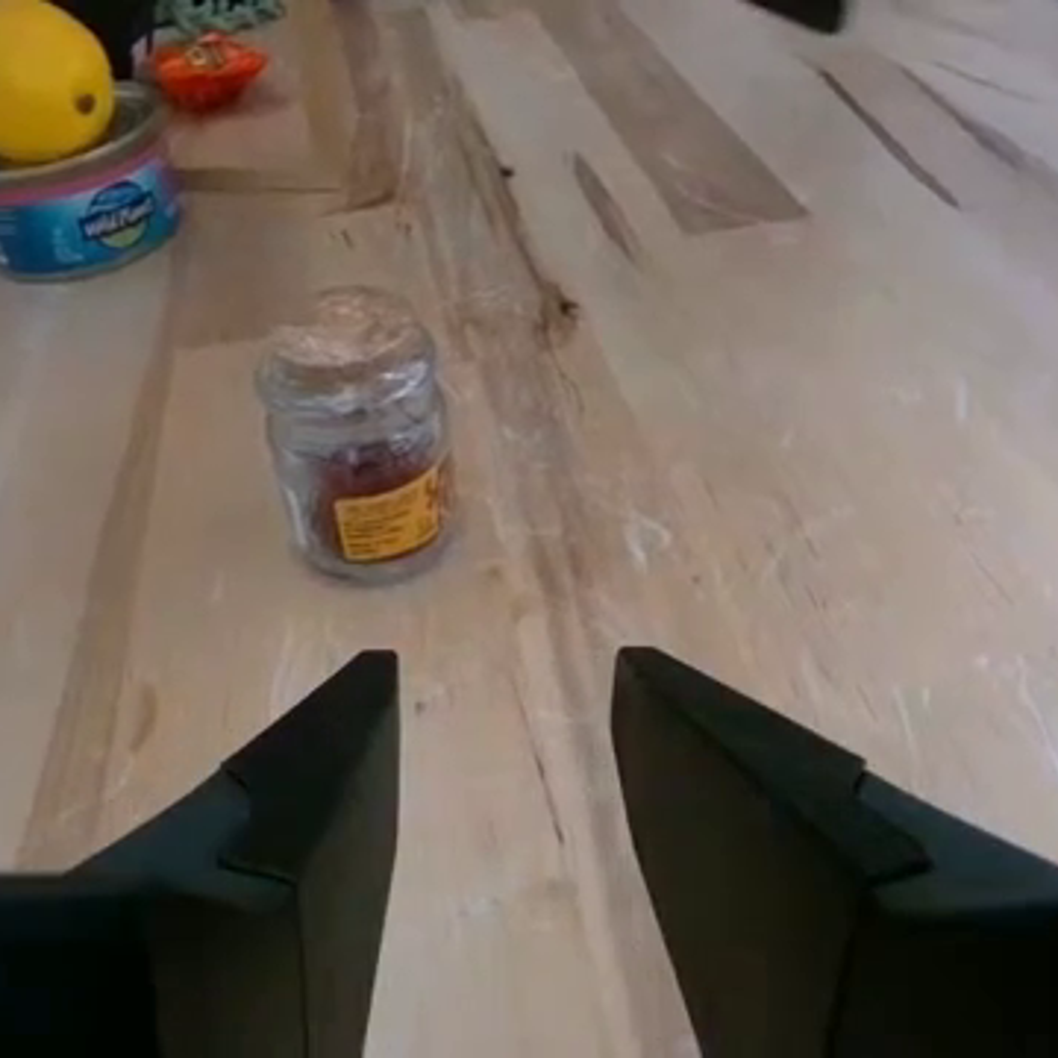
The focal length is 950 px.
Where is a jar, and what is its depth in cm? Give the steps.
Pixel: (348, 368)
Endpoints: (331, 289), (384, 581)
Size in pixels = sqrt((384 - 331)^2 + (581 - 289)^2) = 297 px
True size ≈ 6.7 cm
Depth = focal length * true size / size in pixels = 950 * 6.7 / 297 = 21.4 cm
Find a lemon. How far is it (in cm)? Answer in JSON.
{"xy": [16, 60], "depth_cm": 30.3}
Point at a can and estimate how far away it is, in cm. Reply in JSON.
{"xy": [74, 216], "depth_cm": 33.6}
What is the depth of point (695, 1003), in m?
0.083
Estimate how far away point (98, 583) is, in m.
0.237
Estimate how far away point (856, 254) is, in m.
0.305
